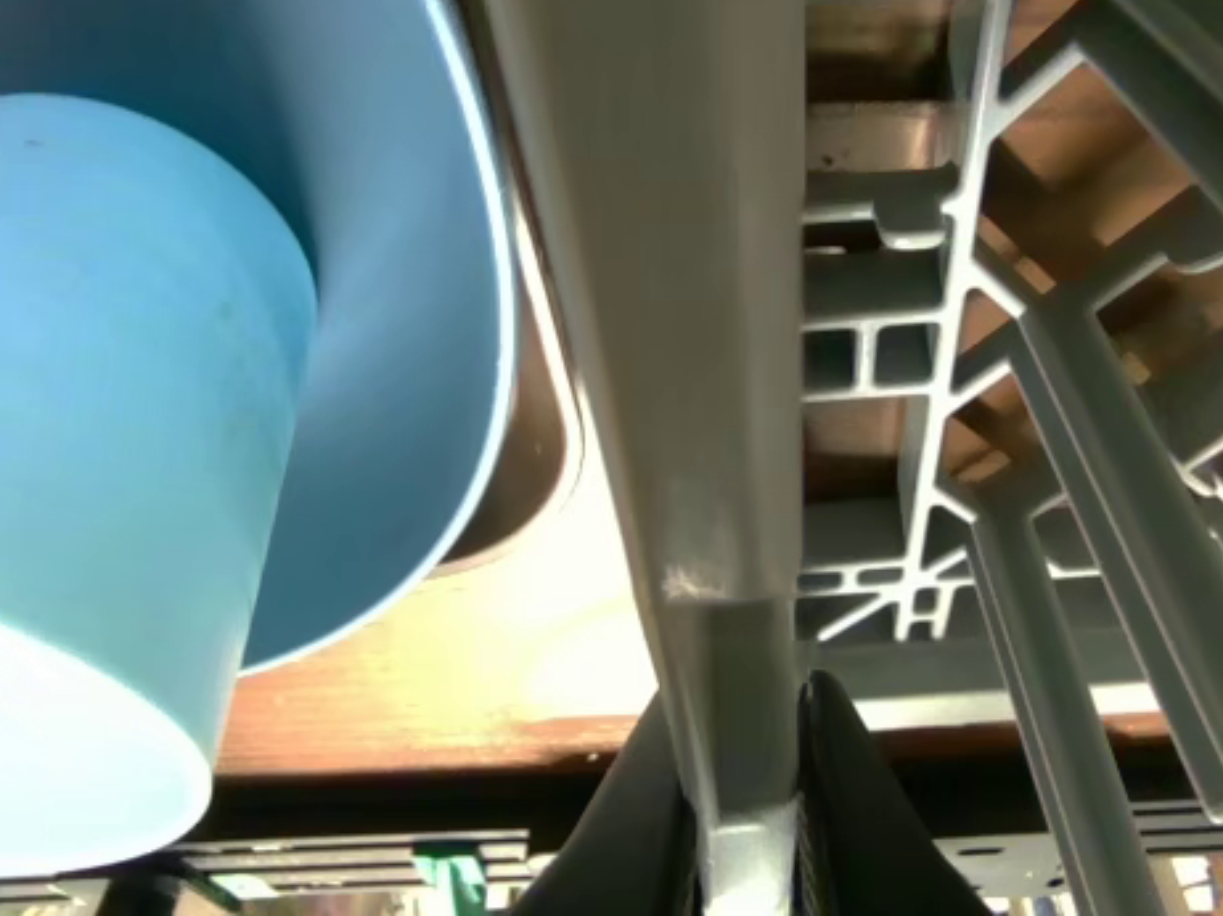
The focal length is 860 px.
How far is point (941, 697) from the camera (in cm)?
18.9
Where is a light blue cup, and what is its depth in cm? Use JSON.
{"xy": [96, 295], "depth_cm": 10.0}
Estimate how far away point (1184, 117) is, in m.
0.107
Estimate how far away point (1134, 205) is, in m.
0.150
